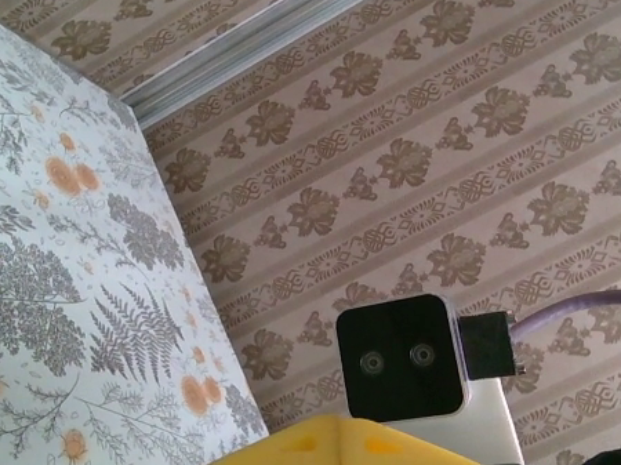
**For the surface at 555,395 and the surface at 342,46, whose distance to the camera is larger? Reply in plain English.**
The surface at 342,46 is deeper.

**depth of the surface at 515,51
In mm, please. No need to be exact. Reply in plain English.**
677 millimeters from the camera.

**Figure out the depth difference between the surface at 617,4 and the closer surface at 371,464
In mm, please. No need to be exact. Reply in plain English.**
582 millimeters, approximately.

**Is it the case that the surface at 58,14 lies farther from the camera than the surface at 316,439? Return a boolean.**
True

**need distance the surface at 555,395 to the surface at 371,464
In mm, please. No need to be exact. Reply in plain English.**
Estimated: 618 millimeters.

